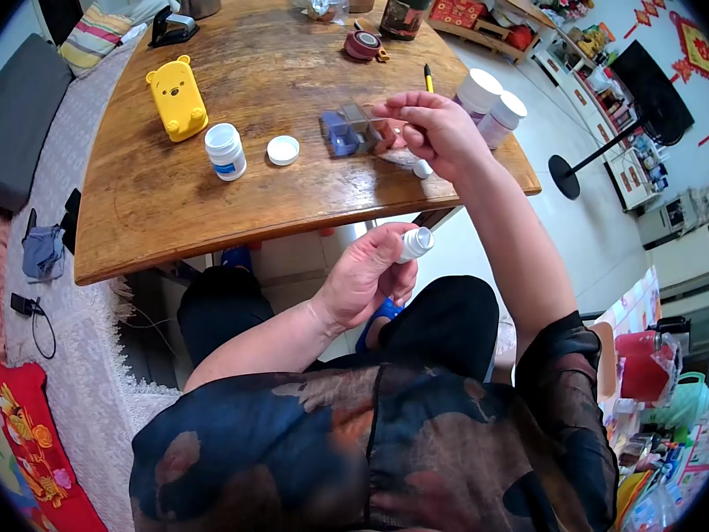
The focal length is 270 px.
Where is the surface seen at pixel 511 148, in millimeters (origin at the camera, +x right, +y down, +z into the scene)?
(289, -213, 407)

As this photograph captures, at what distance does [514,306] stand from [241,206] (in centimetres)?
34.5

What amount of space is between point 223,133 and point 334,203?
151 mm

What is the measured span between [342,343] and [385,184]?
680 millimetres

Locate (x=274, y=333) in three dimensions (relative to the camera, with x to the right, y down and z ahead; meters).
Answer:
(-0.090, 0.077, 0.294)

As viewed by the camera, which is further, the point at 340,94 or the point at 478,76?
the point at 340,94

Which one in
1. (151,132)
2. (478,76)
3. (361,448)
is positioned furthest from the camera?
(151,132)

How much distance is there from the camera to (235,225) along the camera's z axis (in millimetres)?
287

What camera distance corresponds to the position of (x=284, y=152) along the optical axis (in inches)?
12.07

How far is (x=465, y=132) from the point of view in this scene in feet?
0.76

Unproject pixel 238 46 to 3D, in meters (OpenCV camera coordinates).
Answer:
(-0.223, -0.419, 0.362)

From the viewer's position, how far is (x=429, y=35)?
48.5 cm

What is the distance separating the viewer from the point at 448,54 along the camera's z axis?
466 millimetres

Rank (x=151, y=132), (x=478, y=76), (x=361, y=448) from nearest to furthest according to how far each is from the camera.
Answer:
(x=361, y=448) → (x=478, y=76) → (x=151, y=132)

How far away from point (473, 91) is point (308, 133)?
0.738ft

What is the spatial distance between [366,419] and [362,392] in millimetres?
43

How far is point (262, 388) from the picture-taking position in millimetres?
228

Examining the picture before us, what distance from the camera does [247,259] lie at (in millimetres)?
826

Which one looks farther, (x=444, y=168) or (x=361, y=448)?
(x=444, y=168)

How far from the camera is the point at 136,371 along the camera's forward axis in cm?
47.7

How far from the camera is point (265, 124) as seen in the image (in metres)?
0.32

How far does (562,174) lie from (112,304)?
2505 millimetres
